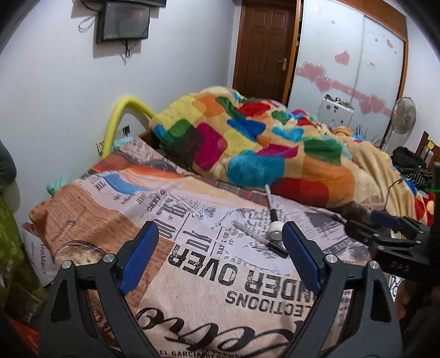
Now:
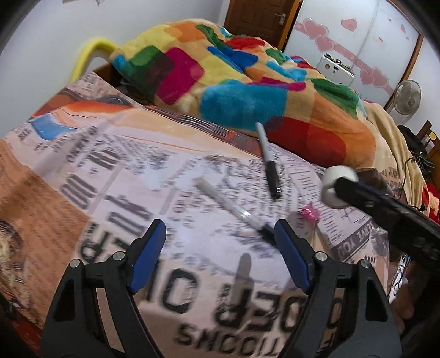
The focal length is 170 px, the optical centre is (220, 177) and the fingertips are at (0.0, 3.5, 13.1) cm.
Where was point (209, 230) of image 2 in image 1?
[241, 245]
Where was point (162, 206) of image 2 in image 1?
[217, 235]
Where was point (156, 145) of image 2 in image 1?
[207, 203]
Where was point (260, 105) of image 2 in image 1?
[267, 171]
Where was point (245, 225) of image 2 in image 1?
[259, 243]
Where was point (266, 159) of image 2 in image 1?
[270, 208]
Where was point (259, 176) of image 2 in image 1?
[266, 218]
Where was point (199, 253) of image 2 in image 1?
[237, 256]
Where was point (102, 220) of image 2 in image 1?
[183, 243]
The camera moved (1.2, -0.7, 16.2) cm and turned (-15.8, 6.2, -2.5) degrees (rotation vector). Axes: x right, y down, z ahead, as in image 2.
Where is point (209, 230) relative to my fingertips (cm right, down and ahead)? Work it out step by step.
Same point in image 1: (241, 245)
Lens distortion: too large to triangulate
Estimated depth ~ 14.6 cm
Right of the camera ~ -0.9 cm
Down from the camera ~ 4.7 cm
Offset = (right, down, depth) - fingertips = (-0.9, 4.7, 14.6) - (0.0, 3.5, 13.1) = (-0.9, 1.2, 1.5) cm
Between the fingers? maybe
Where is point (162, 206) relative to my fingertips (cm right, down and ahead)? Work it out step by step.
Same point in image 1: (217, 235)
Lens distortion: too large to triangulate
Estimated depth ~ 15.1 cm
Right of the camera ~ -5.4 cm
Down from the camera ~ 2.7 cm
Offset = (right, down, depth) - fingertips = (-5.4, 2.7, 15.1) - (0.0, 3.5, 13.1) = (-5.4, -0.8, 2.0) cm
Between the fingers? no
